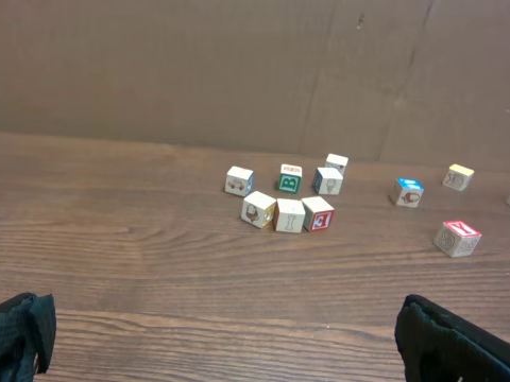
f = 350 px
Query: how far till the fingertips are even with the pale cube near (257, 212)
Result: 284 mm
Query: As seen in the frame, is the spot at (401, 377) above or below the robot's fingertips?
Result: Below
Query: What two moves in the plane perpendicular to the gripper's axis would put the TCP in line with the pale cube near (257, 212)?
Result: Right: 52 mm, down: 128 mm
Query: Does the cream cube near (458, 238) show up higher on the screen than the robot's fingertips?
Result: Yes
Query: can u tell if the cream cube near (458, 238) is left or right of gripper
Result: Right
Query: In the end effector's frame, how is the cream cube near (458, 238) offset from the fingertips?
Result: Right: 278 mm, down: 145 mm, forward: 256 mm
